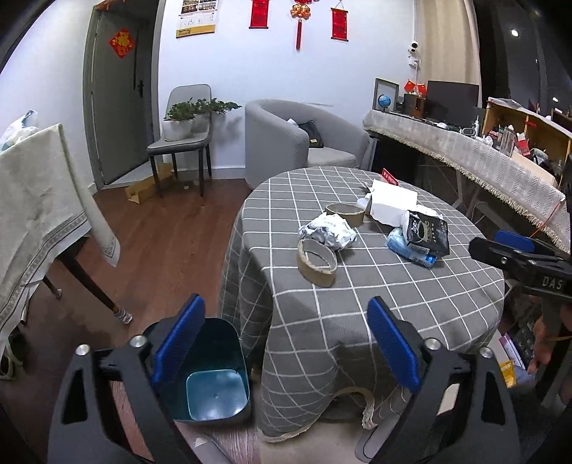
What distance separates the surface at x=161, y=328 from the camera (cm)? Round it. Don't use digits.
seven centimetres
Pick the nearer of the surface at x=303, y=242 and the surface at x=207, y=320.
the surface at x=303, y=242
What's the 3D distance the surface at x=378, y=257 to the surface at x=137, y=346 (cm)? Round it. Don't use digits.
twenty-six centimetres
Compute the norm of the vector from the surface at x=290, y=231 to the surface at x=107, y=186. Give it in cm. Round it. Don't use digits.
two hundred forty centimetres
Roughly how much farther back than the surface at x=137, y=346 is the surface at x=378, y=257 (cm)? Round it. Don't use digits.
nineteen centimetres
Compared with the surface at x=107, y=186, is the surface at x=290, y=231 closer to the camera?
yes
What's the spatial distance between the surface at x=207, y=320 and the surface at x=303, y=242 (cm)? Round it. Don't use digits.
thirty-one centimetres
